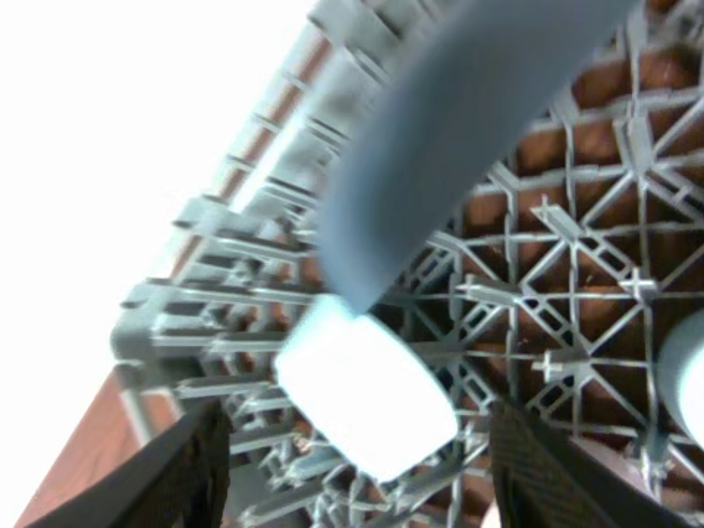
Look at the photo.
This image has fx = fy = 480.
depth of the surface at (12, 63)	31.8 cm
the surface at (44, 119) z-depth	35.2 cm
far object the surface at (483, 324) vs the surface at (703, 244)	the surface at (483, 324)
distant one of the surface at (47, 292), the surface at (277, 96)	the surface at (47, 292)
